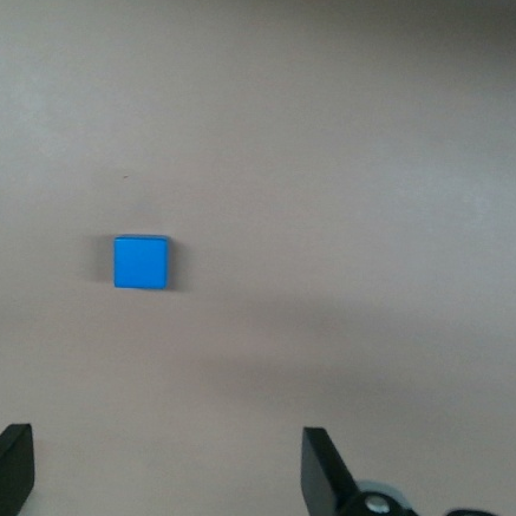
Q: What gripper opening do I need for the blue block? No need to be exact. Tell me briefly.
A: Edge to edge, the blue block spans 6 centimetres.
